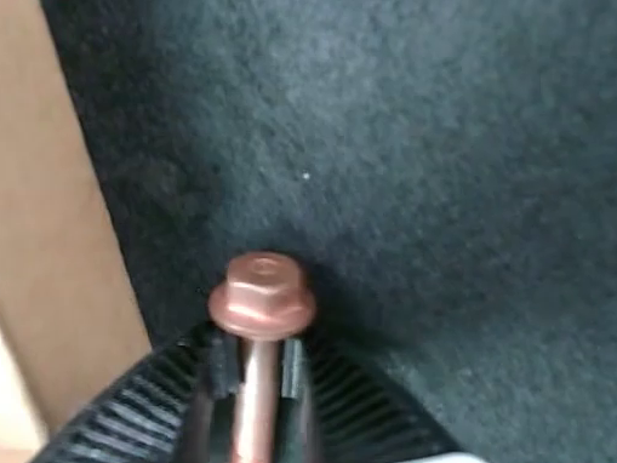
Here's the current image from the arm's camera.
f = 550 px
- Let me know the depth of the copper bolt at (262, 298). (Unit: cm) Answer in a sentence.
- The copper bolt at (262, 298) is at a depth of 11 centimeters.
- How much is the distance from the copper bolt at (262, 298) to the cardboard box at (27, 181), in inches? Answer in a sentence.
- In the real scene, the copper bolt at (262, 298) and the cardboard box at (27, 181) are separated by 2 inches, point to point.
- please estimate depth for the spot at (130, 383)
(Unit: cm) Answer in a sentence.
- Measured from the camera, the spot at (130, 383) is 10 centimeters away.
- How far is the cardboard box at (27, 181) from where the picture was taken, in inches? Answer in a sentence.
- Seen from the camera, the cardboard box at (27, 181) lies at a depth of 4 inches.
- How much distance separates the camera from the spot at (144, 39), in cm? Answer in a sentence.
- The z-distance from the camera to the spot at (144, 39) is 12 centimeters.
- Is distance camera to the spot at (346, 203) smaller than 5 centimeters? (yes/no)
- No.
